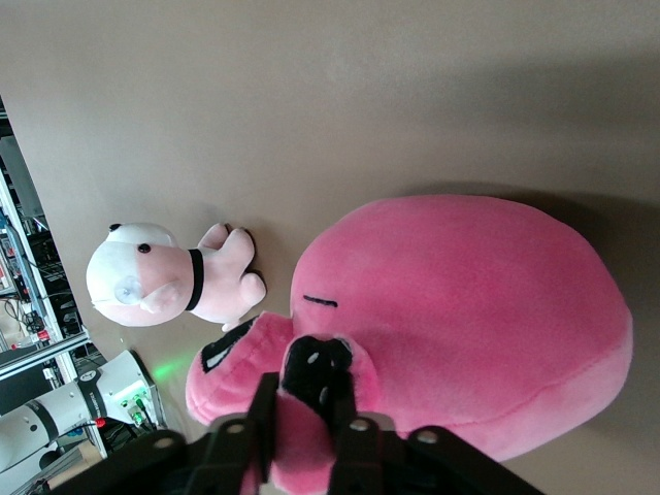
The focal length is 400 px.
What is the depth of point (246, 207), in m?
0.469
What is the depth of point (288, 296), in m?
0.466
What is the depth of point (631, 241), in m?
0.212
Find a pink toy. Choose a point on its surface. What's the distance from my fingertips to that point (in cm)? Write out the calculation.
Where the fingertips would meet: at (306, 394), depth ≈ 16.4 cm
Pink toy: at (475, 320), depth ≈ 17.4 cm
Forward = object depth - fingertip depth = 17.4 - 16.4 = 1.0 cm
Right of the fingertips ≈ 7.3 cm
Down from the fingertips ≈ -2.9 cm
Straight-line distance = √(forward² + right² + down²) = √(1.0² + 7.3² + (-2.9)²) = 7.9 cm
